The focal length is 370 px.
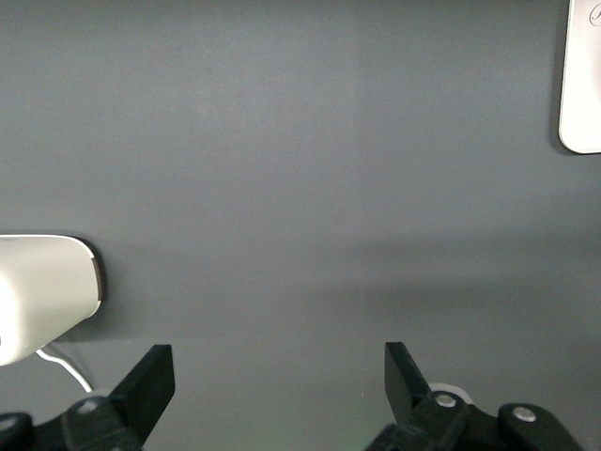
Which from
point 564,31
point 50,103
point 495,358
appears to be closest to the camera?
point 564,31

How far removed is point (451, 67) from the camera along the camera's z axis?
47.6 cm

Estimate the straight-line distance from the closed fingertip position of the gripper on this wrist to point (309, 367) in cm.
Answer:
45.0

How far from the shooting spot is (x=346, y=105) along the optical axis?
495mm

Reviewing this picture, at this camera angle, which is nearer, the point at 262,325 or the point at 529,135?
the point at 529,135

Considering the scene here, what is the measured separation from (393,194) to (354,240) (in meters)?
0.09

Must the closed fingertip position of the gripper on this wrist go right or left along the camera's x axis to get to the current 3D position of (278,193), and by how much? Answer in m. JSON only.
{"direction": "left", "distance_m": 0.026}

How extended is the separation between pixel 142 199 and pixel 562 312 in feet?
2.13

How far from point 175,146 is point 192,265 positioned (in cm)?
18.0

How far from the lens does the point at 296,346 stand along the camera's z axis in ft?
1.90

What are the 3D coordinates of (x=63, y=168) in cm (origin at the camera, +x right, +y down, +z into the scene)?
(-35.9, -9.1, 54.0)

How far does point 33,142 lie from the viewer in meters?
0.53

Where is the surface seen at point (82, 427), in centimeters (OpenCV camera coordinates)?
(-6.0, 5.4, 9.8)

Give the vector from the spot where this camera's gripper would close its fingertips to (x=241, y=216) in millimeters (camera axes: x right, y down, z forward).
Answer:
(-81, -81, 374)

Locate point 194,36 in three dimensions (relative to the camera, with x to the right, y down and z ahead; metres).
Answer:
(-0.147, -0.261, 0.489)

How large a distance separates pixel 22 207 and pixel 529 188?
75.2 cm

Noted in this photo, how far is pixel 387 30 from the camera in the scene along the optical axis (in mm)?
472

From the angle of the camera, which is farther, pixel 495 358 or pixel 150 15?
pixel 495 358

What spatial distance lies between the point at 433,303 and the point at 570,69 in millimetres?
359

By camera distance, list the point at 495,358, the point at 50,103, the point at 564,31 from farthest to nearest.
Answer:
1. the point at 495,358
2. the point at 50,103
3. the point at 564,31

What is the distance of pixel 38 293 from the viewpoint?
44.5cm

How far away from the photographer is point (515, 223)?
51.5cm

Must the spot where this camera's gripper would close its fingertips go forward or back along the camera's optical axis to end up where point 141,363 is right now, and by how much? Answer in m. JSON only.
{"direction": "back", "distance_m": 0.030}

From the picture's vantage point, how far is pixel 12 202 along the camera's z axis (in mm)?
556

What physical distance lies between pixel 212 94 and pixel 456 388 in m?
0.58

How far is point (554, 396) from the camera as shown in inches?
22.33
